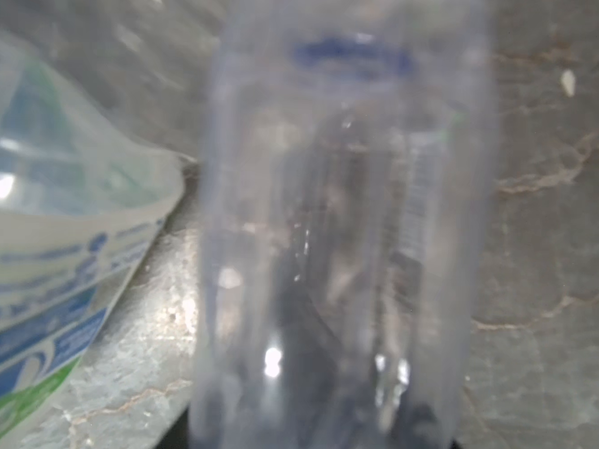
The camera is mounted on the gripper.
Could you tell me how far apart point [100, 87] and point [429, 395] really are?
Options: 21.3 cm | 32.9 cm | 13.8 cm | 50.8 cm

13.8 cm

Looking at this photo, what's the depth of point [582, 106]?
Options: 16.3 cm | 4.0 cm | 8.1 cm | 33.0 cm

8.1 cm

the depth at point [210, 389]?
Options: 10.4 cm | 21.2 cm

10.4 cm

